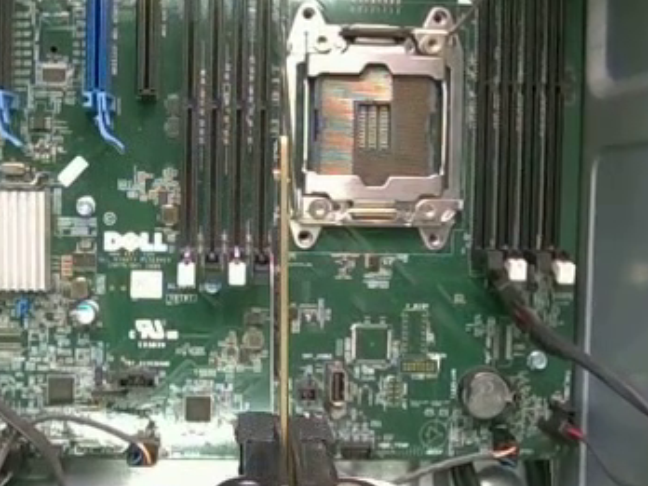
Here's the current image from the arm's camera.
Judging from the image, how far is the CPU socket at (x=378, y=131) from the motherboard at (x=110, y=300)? 13.5 cm
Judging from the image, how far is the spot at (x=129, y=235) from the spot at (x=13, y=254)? 4.8 cm
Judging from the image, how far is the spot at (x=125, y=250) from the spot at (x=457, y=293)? 14.4 cm
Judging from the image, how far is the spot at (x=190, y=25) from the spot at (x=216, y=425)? 17.1 cm
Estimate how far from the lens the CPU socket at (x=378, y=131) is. 31.6 cm
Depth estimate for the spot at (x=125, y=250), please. 30.5 cm
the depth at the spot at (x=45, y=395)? 30.4 cm
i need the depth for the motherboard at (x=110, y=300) 30.6 cm
